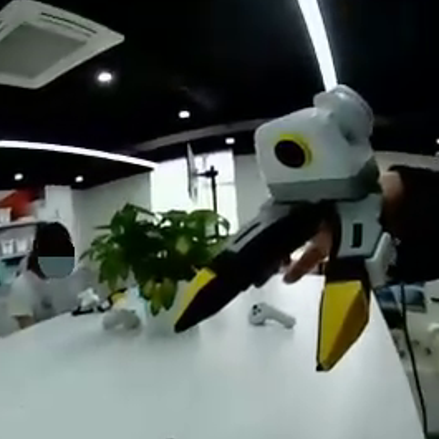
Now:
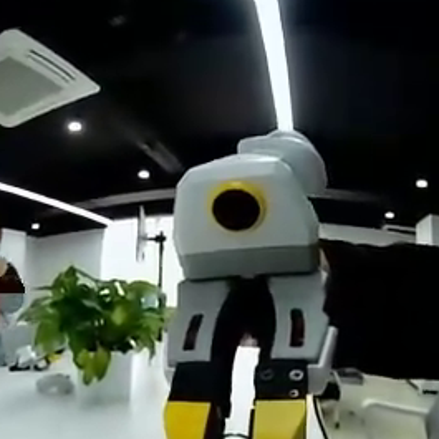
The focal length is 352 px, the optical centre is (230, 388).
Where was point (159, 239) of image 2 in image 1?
[211, 174]
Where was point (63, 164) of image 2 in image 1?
[99, 115]
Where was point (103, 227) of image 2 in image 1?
[149, 171]
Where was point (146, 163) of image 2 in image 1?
[186, 103]
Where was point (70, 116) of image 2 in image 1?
[98, 68]
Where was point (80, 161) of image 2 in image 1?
[116, 110]
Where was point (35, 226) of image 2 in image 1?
[79, 178]
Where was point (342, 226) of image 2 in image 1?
[396, 152]
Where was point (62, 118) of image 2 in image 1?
[89, 71]
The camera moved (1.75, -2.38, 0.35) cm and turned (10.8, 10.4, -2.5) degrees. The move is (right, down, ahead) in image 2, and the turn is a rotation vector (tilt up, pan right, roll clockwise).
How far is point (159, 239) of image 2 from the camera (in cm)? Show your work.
In image 1: (211, 174)
Lens distortion: too large to triangulate
Depth by eye: about 212.1 cm
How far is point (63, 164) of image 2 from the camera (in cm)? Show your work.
In image 1: (99, 115)
Lens distortion: too large to triangulate
Depth by eye: about 340.7 cm
